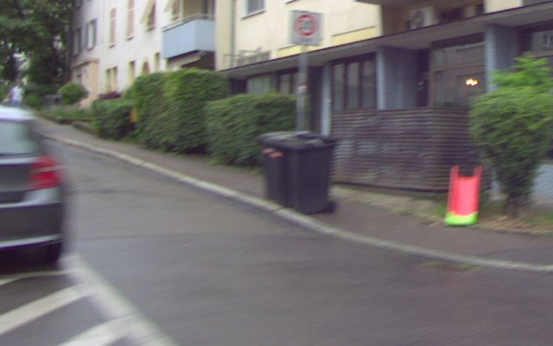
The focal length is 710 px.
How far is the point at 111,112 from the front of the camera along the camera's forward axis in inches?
992

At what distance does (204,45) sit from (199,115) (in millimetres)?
6432

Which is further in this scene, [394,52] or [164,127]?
[164,127]

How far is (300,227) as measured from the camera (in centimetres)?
974

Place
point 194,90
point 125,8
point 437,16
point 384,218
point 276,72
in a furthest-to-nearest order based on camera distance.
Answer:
point 125,8, point 276,72, point 194,90, point 437,16, point 384,218

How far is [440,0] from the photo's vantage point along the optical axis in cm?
1506

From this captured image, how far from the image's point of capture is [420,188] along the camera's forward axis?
435 inches

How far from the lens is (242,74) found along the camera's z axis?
2419 centimetres

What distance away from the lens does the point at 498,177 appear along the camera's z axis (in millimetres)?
9446

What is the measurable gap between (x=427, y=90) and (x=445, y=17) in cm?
244

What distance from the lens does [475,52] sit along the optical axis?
1731 cm

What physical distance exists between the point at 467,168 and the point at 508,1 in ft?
11.9

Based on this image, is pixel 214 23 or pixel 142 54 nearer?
pixel 214 23

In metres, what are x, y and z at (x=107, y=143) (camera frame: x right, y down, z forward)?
(-5.22, -0.93, 23.95)

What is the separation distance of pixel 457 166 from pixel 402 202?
1046 millimetres

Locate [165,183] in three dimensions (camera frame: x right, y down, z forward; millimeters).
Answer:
(-1965, 169, 13599)

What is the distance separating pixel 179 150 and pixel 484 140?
39.1ft

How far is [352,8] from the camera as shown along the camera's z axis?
60.0 feet

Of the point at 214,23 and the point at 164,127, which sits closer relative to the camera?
the point at 164,127

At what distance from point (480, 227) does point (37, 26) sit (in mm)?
40540

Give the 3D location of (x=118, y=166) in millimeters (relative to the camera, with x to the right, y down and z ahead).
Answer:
(-3398, -178, 16682)

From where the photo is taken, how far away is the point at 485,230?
8.89 metres

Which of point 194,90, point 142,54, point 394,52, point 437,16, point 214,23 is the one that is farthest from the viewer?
point 142,54
